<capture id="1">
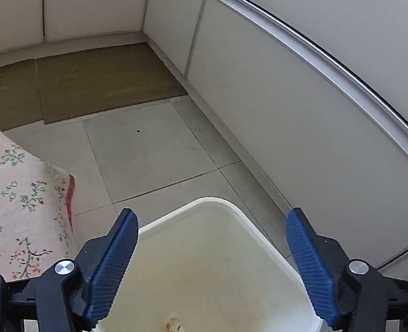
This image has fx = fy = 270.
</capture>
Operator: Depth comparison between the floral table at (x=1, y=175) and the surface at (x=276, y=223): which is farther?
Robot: the surface at (x=276, y=223)
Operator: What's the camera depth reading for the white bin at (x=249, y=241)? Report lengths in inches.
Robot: 13.4 inches
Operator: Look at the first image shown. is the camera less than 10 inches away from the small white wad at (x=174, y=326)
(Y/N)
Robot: N
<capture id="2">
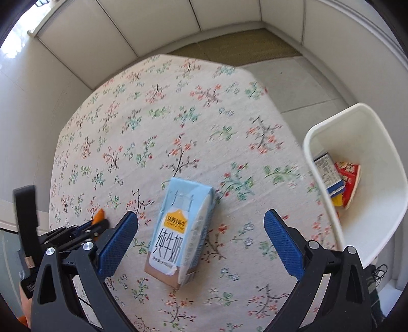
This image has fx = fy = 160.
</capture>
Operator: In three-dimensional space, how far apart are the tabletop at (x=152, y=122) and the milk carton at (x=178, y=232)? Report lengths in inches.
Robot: 7.3 inches
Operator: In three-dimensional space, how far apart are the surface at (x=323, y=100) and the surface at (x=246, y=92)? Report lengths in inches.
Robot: 19.3 inches
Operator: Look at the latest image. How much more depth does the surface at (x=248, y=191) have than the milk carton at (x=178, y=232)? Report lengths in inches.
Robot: 1.0 inches
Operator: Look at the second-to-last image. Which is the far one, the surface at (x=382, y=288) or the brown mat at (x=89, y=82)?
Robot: the brown mat at (x=89, y=82)
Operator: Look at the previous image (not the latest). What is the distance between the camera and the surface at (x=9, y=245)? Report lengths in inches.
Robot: 9.4 inches
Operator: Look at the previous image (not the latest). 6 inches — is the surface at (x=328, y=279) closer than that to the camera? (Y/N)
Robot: Y
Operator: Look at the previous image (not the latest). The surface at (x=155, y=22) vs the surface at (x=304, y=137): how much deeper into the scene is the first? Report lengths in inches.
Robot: 15.1 inches
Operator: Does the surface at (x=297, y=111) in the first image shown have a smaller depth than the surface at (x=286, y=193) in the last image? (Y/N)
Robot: N
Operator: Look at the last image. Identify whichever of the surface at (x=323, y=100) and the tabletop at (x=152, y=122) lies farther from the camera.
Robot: the surface at (x=323, y=100)
